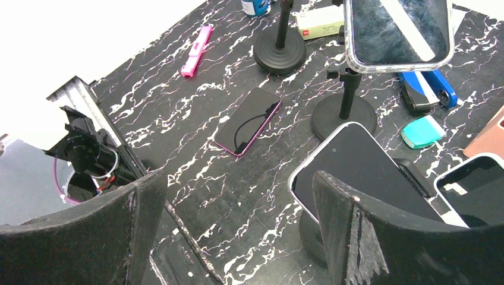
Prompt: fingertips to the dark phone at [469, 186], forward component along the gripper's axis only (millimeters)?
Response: approx. 69 millimeters

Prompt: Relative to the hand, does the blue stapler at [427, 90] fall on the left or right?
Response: right

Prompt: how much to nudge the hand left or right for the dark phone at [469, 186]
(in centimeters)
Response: 26.4 centimeters to the right

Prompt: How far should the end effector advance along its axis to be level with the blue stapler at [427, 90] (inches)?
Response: approx. 10.3 inches

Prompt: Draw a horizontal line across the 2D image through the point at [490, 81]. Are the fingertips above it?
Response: no

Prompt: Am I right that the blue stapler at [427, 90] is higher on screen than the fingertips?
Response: yes

